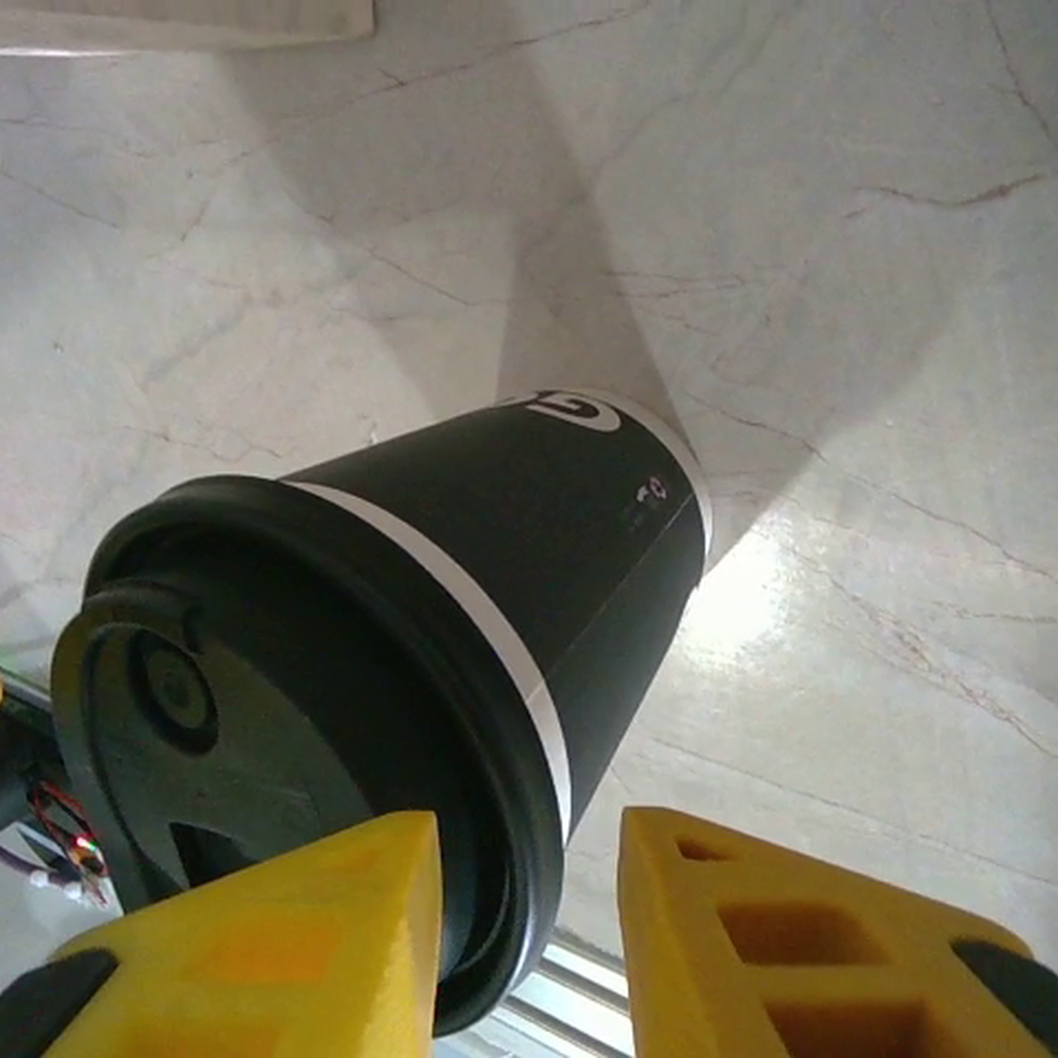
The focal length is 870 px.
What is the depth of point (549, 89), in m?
0.179
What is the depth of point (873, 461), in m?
0.176
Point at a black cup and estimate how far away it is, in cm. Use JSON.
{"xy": [426, 618], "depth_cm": 10.5}
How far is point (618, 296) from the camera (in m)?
0.190
